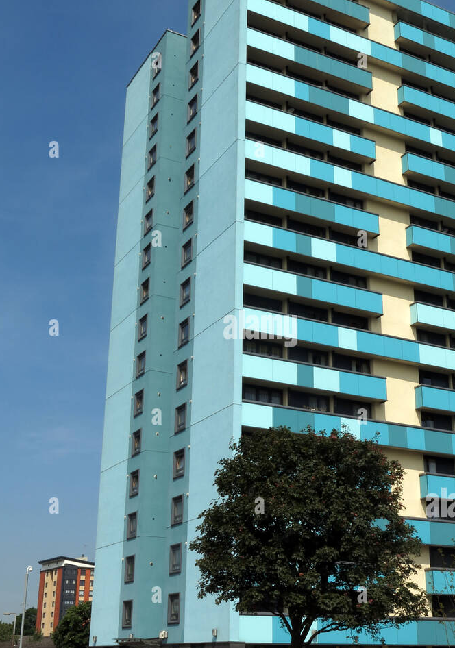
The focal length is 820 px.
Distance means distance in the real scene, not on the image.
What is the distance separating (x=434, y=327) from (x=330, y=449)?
90.3 feet

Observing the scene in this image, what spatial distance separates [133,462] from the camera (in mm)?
55785

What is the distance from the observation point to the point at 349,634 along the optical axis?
1708 inches

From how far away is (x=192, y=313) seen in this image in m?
52.5

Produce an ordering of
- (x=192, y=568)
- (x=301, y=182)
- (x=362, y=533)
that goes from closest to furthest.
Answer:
(x=362, y=533) < (x=192, y=568) < (x=301, y=182)

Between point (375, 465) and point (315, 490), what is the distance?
291cm

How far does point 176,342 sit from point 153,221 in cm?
995

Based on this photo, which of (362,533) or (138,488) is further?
(138,488)

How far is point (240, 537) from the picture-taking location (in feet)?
96.3

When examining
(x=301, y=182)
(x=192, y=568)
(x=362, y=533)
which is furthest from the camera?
(x=301, y=182)

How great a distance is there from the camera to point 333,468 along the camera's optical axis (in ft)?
99.9

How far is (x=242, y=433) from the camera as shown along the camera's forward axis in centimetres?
4494

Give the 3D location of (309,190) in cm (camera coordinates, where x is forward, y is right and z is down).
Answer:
(5546, 550, -898)

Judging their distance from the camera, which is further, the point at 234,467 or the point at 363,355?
the point at 363,355

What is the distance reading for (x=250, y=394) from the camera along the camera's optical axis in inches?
1858

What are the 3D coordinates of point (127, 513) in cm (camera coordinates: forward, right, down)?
(5559, -677, 1286)

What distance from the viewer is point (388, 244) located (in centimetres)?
5690

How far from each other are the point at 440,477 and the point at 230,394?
1606 centimetres

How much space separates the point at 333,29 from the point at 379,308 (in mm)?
20675

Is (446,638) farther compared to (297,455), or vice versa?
(446,638)

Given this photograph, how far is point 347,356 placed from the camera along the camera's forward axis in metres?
52.5

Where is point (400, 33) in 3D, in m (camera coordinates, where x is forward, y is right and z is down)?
(62.65, 13.08, -21.89)

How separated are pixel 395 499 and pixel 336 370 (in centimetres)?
1867
